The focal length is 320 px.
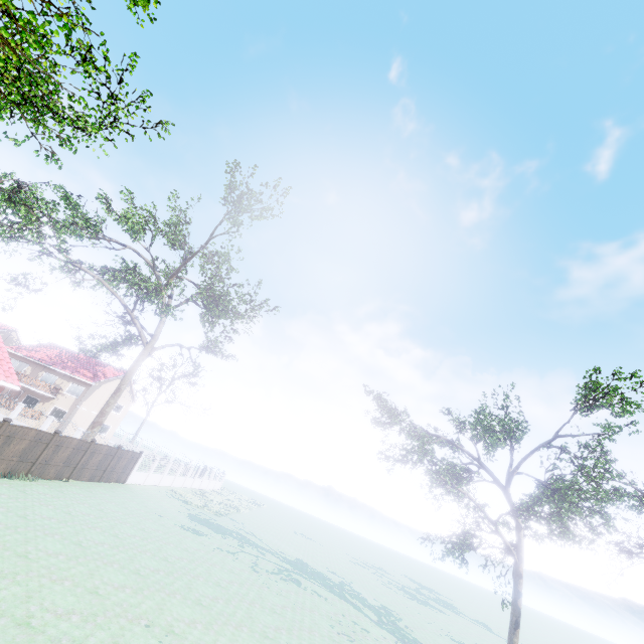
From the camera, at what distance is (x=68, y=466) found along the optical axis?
19625 mm

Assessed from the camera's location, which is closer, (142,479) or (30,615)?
(30,615)

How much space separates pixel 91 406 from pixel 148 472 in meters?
18.2

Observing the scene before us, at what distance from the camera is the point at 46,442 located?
17.5 metres

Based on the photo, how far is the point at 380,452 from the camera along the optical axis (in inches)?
629

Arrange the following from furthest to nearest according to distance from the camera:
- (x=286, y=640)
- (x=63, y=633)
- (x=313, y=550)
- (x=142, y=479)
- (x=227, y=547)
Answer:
(x=313, y=550), (x=142, y=479), (x=227, y=547), (x=286, y=640), (x=63, y=633)

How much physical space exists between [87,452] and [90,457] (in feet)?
2.57

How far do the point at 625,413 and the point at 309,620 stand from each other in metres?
17.0

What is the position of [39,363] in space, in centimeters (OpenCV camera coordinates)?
(-3564, 527, 4066)

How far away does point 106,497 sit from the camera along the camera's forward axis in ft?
64.5

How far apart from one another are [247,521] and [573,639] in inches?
2078

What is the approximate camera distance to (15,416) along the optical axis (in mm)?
28297

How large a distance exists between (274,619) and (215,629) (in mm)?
3383

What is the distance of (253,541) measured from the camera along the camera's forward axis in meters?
24.0

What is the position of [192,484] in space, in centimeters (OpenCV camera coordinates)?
(-1595, 2005, 3972)

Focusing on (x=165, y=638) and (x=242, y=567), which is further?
(x=242, y=567)

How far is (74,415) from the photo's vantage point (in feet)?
127

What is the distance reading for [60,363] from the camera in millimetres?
41469

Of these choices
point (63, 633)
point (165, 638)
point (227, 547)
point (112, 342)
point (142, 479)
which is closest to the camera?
point (63, 633)

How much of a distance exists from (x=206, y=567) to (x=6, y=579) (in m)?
8.65

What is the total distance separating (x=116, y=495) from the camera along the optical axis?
2111 centimetres

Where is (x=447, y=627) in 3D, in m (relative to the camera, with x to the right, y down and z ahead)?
(9.15, 22.30, 23.52)

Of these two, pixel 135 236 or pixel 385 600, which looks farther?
pixel 135 236
